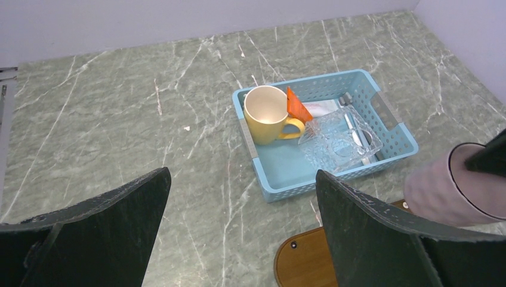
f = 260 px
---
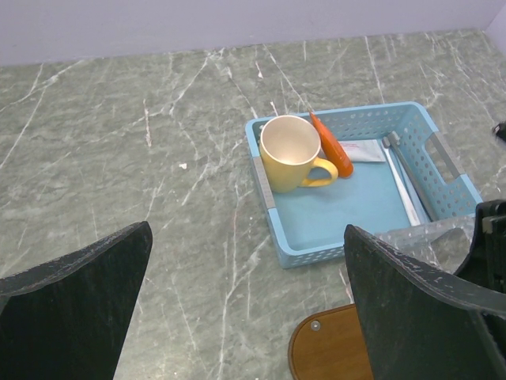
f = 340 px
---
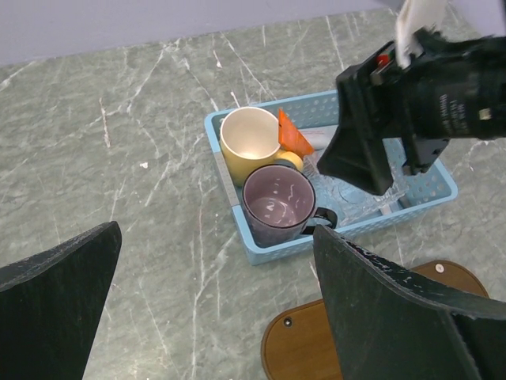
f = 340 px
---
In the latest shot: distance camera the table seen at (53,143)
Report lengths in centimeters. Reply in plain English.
Measured from the camera, the table seen at (53,143) is 50.4 cm away.
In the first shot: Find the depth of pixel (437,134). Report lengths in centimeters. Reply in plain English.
Pixel (437,134) lies at roughly 58.3 cm from the camera.
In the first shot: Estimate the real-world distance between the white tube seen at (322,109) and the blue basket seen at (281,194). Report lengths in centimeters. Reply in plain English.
As the crow flies, the white tube seen at (322,109) to the blue basket seen at (281,194) is 24.1 cm.
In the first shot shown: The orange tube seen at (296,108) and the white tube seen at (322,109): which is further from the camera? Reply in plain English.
Seen from the camera, of the orange tube seen at (296,108) and the white tube seen at (322,109) the further one is the white tube.
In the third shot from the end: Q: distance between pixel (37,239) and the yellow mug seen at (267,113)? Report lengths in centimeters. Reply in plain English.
A string stretched from pixel (37,239) to the yellow mug seen at (267,113) would measure 42.1 cm.
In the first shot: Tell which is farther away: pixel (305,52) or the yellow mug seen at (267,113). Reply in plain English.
Out of pixel (305,52) and the yellow mug seen at (267,113), the one further from the camera is pixel (305,52).
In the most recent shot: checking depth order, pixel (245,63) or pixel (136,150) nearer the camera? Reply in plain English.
Of pixel (245,63) and pixel (136,150), nearest the camera position is pixel (136,150).
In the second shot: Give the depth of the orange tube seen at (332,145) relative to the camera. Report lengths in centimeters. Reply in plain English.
The depth at the orange tube seen at (332,145) is 46.3 cm.
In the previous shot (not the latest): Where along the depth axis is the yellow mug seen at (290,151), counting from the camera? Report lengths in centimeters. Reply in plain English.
The depth at the yellow mug seen at (290,151) is 47.3 cm.
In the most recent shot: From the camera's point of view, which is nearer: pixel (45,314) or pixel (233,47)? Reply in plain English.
The nearer to the camera, of pixel (45,314) and pixel (233,47), is pixel (45,314).
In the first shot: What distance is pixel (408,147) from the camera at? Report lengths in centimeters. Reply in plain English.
Measured from the camera, pixel (408,147) is 46.5 cm away.
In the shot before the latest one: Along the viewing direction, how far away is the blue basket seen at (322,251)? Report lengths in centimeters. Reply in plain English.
Measured from the camera, the blue basket seen at (322,251) is 41.6 cm away.
